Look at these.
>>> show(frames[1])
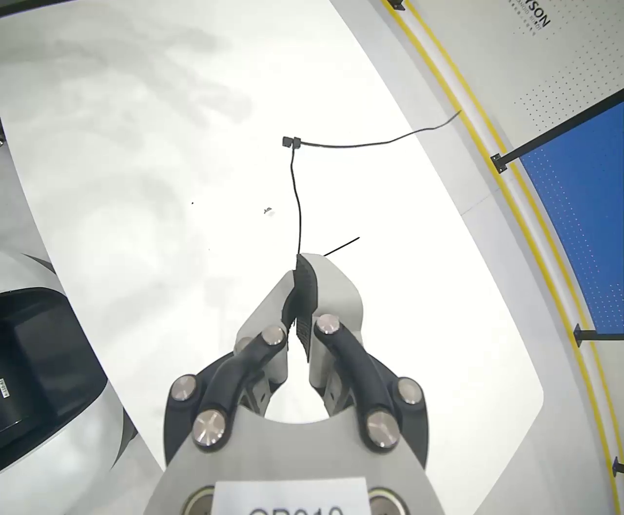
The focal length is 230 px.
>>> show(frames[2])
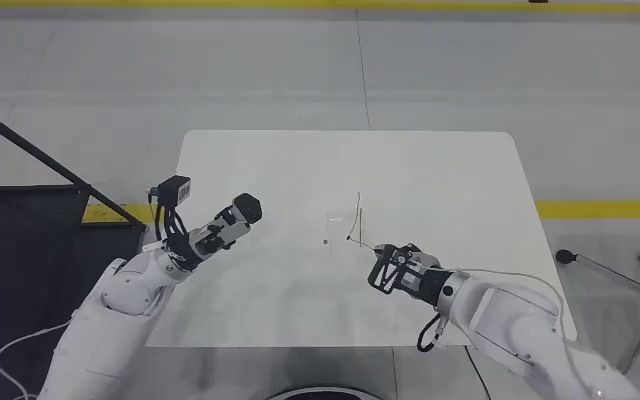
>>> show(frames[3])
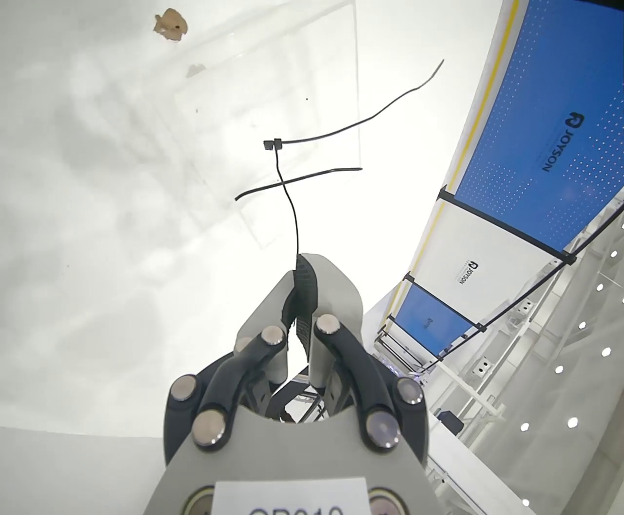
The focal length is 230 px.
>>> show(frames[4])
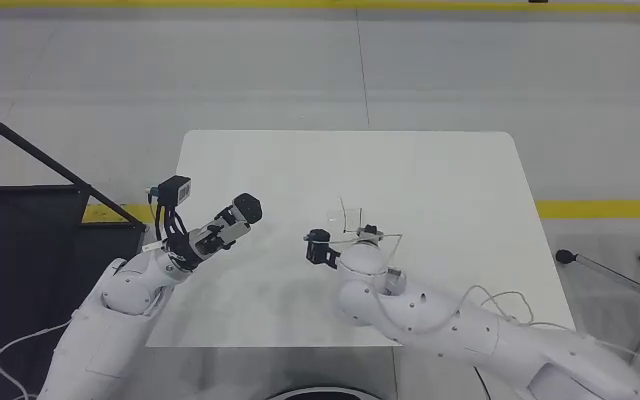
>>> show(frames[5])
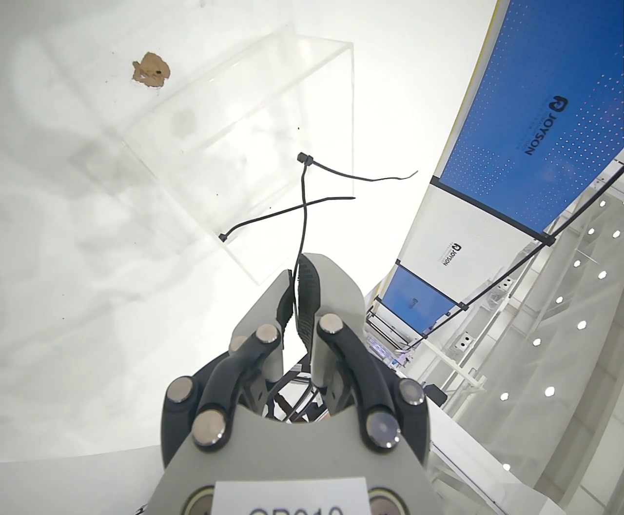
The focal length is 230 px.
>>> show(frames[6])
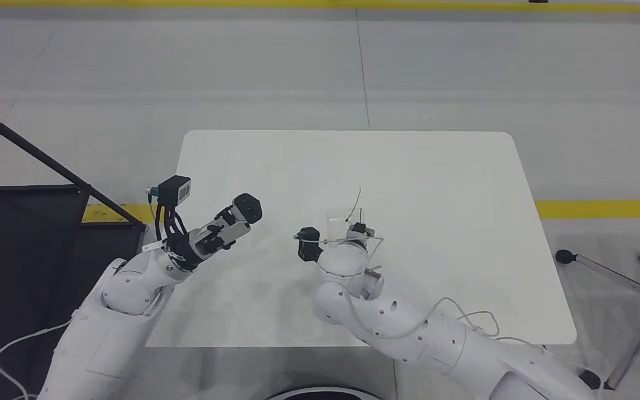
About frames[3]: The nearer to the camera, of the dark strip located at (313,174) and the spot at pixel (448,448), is the dark strip located at (313,174).
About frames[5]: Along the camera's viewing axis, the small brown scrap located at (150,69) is 9.7 centimeters out.
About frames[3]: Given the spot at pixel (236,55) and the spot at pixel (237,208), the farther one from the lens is the spot at pixel (237,208).
